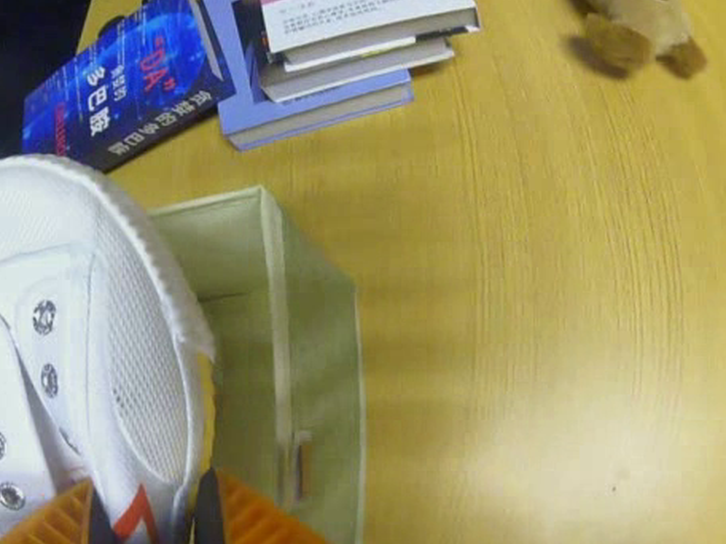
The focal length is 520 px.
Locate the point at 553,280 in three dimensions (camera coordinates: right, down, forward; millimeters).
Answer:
(144, 7, 371)

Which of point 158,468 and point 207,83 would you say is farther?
point 207,83

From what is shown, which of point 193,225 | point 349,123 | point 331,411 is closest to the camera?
point 193,225

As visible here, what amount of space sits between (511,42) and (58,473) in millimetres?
486

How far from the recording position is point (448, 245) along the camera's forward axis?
400 mm

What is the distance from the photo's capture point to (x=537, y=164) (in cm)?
39.3

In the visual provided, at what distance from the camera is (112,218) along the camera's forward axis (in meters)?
0.121

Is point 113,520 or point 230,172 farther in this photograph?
point 230,172

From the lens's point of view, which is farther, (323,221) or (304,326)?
(323,221)

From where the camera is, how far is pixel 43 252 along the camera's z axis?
11.9 centimetres

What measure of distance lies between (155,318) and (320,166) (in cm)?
34.1

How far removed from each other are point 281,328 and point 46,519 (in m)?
0.135

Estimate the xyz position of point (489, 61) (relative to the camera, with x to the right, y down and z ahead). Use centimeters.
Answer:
(12.9, -20.6, 42.6)

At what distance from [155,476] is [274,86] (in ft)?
1.200

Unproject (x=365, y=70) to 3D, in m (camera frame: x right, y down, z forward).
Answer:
(0.013, -0.181, 0.394)

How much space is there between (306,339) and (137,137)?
0.318 m

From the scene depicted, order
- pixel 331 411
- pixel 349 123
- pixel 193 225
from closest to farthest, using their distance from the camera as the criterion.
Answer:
pixel 193 225 < pixel 331 411 < pixel 349 123

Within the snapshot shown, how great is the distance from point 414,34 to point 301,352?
0.283 metres

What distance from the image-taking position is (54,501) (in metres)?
0.103

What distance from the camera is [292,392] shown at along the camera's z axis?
0.213m

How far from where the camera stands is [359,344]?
0.393 meters

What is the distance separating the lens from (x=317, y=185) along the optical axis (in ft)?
1.436

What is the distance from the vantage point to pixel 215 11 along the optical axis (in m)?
0.471
